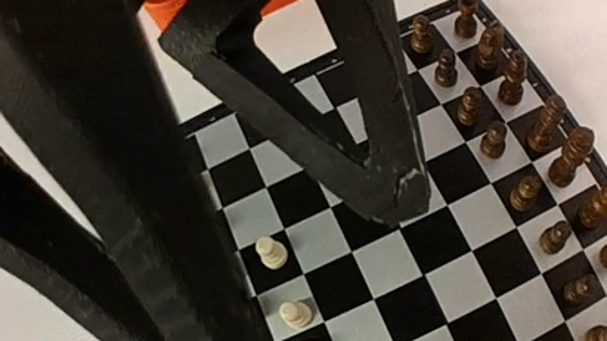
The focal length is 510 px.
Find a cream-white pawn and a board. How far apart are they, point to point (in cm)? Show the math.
Cream-white pawn: pixel (271, 253), depth ≈ 30.5 cm
Board: pixel (445, 326), depth ≈ 26.9 cm
Difference across the image ≈ 10.6 cm
Depth difference = 30.5 − 26.9 = 3.6 cm
Straight-line distance = √(difference across the image² + depth difference²) = √(10.6² + 3.6²) = 11.2 cm
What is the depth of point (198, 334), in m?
0.063
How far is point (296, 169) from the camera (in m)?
0.326
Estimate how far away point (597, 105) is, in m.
0.300
